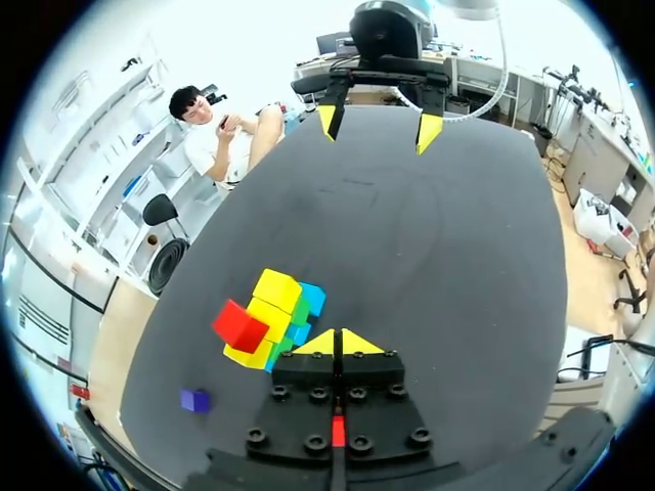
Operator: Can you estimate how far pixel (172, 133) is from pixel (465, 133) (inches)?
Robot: 79.7
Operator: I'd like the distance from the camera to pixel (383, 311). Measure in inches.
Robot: 9.5
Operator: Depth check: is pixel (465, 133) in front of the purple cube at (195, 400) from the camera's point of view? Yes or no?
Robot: No
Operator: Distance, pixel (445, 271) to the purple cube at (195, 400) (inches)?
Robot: 15.0
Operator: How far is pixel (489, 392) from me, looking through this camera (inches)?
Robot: 6.1
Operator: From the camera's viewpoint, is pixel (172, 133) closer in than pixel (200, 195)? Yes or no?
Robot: Yes
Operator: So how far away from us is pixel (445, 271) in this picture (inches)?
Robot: 9.7
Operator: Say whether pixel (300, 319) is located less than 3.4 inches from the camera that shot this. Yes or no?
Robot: No
